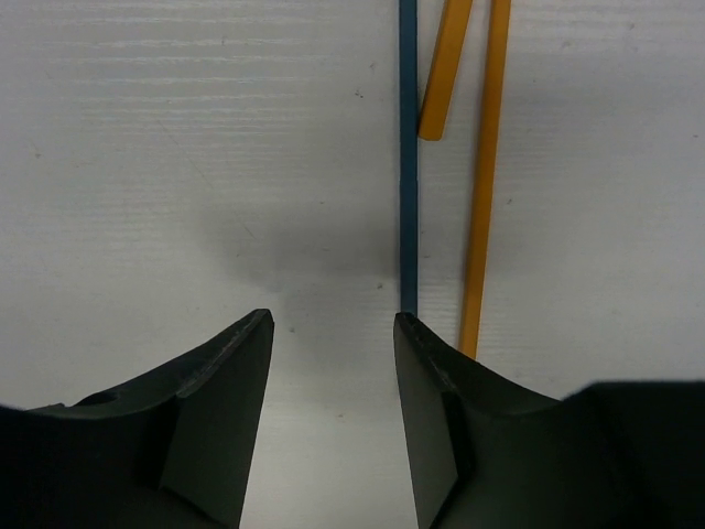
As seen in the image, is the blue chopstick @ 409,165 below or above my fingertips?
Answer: above
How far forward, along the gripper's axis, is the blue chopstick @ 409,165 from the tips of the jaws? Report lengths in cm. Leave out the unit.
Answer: 3
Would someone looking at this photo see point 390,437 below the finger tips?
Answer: yes
